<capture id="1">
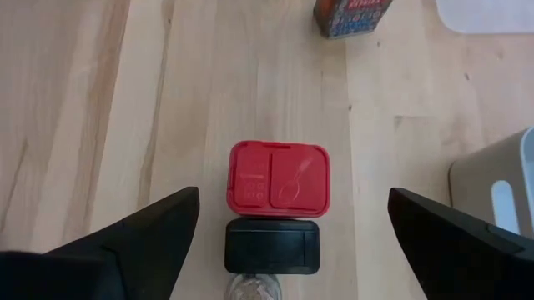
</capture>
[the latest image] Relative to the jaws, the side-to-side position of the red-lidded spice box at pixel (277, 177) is 0.5 cm left.
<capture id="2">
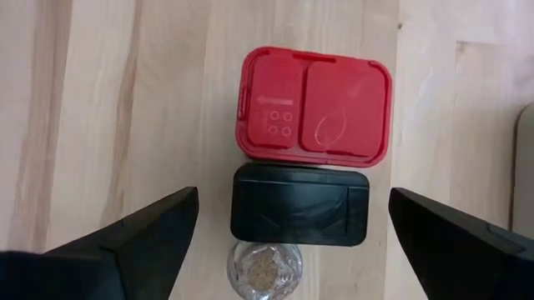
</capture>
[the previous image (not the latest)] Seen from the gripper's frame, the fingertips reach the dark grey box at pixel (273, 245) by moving 0.8 cm left, 5.4 cm down and 3.5 cm forward.
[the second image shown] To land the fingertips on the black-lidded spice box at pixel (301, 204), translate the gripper 0.3 cm right, 0.3 cm down and 0.1 cm back.
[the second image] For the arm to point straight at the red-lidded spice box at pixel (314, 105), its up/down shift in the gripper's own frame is 3.4 cm up.
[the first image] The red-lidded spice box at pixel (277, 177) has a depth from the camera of 17.1 cm.
